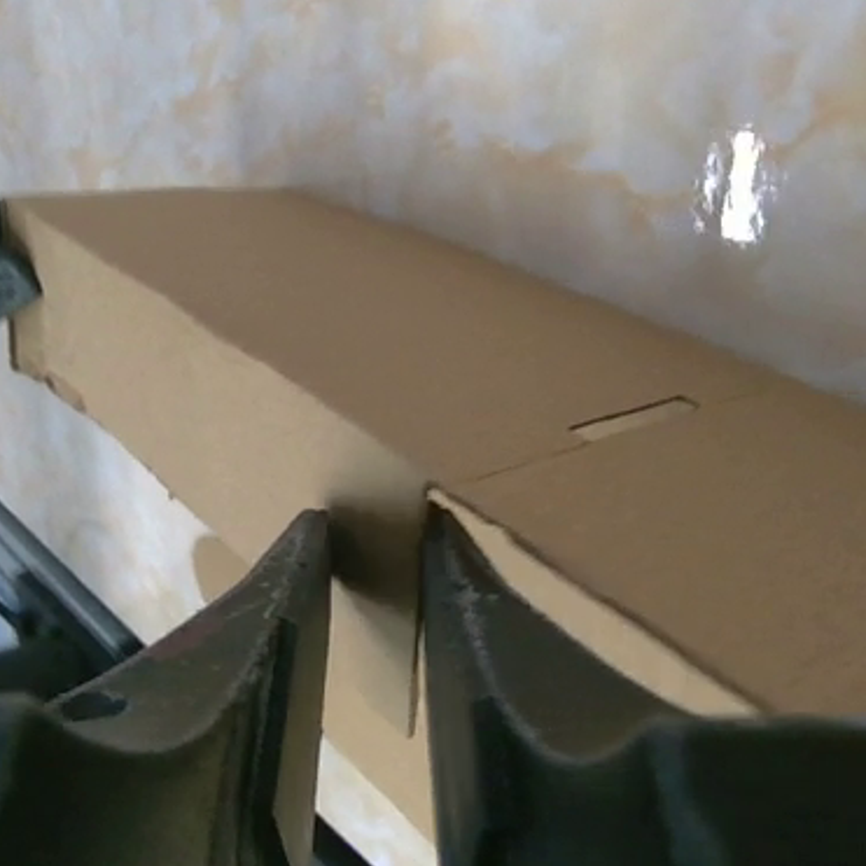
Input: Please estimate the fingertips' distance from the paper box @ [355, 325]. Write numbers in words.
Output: four centimetres
